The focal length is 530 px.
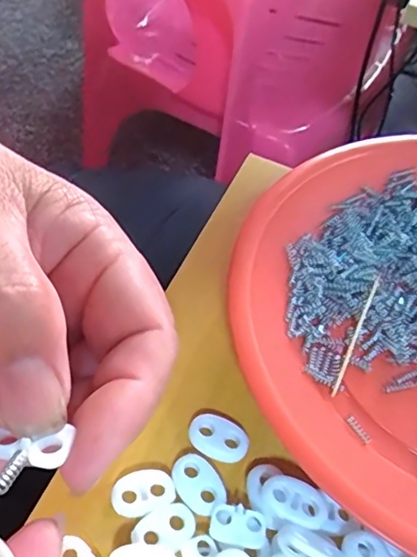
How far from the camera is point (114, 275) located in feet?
0.433

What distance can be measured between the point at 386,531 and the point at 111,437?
0.332ft

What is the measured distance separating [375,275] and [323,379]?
0.181 ft

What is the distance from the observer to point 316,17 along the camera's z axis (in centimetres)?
90.3

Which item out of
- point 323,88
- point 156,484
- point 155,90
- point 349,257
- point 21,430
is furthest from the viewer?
point 323,88

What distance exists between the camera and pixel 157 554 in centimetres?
15.8

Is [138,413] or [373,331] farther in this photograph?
[373,331]

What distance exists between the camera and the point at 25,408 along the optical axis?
10.7 centimetres

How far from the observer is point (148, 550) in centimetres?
15.8

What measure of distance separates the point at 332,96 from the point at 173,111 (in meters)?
0.276

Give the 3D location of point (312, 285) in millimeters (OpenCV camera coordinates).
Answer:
(43, 4, 232)

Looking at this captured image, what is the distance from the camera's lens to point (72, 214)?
13.8cm

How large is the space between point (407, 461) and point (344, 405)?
2.9 centimetres

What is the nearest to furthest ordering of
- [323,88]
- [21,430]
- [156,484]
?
[21,430]
[156,484]
[323,88]

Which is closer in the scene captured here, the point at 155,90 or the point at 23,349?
the point at 23,349

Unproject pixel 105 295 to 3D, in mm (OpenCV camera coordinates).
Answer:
(-26, 4, 130)

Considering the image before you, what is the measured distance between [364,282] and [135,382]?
5.77 inches

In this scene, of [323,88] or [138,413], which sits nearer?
[138,413]

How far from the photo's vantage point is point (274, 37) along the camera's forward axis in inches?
40.77

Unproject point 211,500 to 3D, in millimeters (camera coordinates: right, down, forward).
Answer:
(1, 76, 173)

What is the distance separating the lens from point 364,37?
75.0 centimetres

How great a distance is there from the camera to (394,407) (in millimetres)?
208

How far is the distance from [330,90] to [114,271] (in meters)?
0.807
